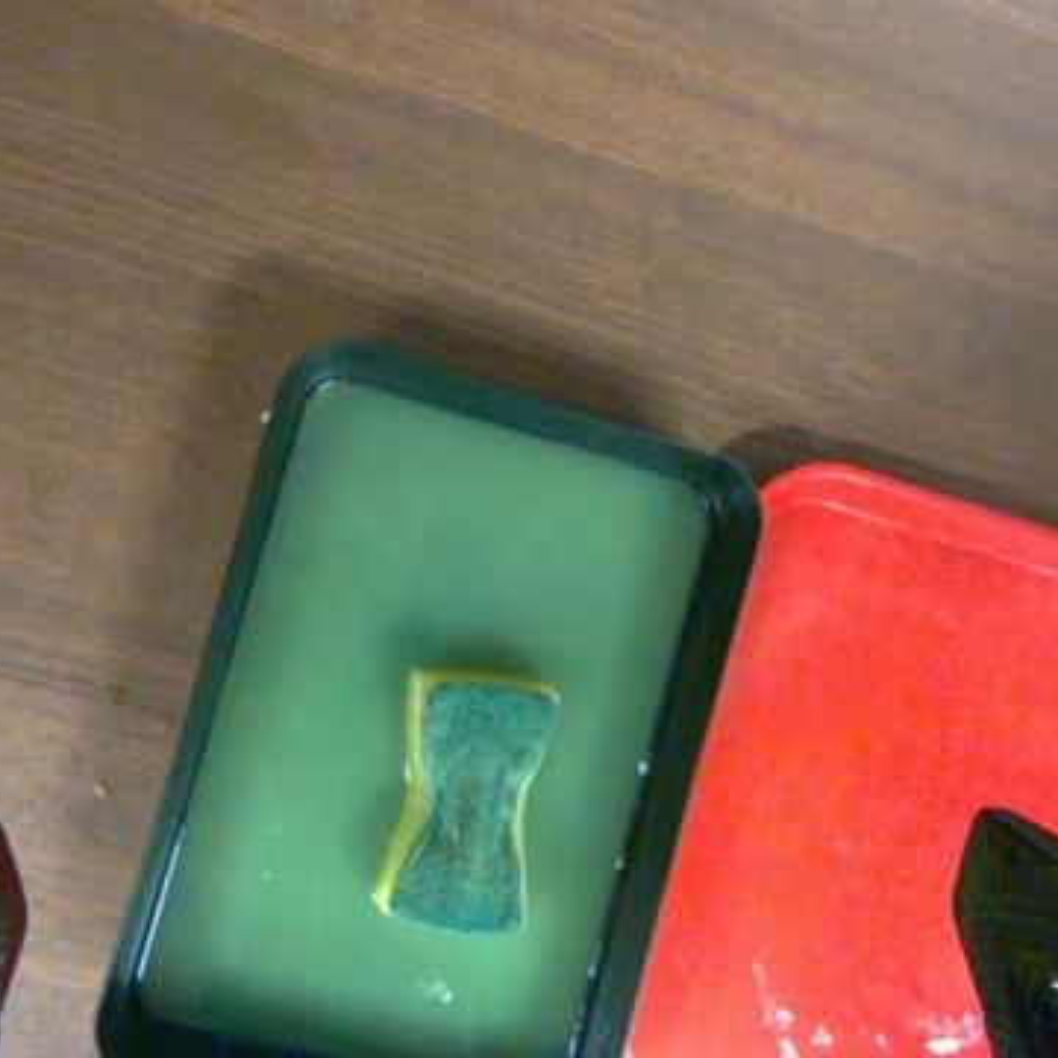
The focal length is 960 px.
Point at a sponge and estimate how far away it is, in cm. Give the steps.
Position in the image: (451, 883)
Opposite edges: (446, 925), (487, 676)
Span in the image = √((487 − 446)² + (925 − 676)²) = 252 px
Real span ≈ 9.2 cm
Depth = focal length × real span ÷ span in the image = 960 × 9.2 ÷ 252 = 35.0 cm
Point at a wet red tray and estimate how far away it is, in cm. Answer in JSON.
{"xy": [980, 662], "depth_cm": 42.2}
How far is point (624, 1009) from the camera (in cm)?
36.5
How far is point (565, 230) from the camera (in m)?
0.404
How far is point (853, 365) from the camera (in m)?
0.422
